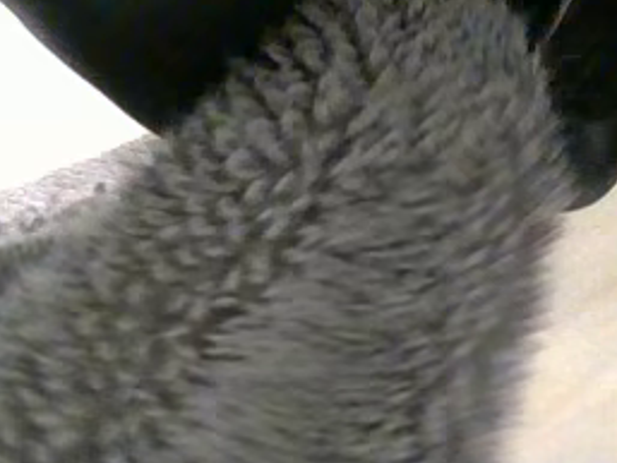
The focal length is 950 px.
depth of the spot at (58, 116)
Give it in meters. 0.769m.
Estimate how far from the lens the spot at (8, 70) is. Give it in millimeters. 729mm.
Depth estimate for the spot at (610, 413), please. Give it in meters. 0.612m.
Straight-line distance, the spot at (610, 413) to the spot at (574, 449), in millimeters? 37mm.
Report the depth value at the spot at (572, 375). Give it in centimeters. 63.5cm.
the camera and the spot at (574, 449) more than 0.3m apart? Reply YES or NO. YES.
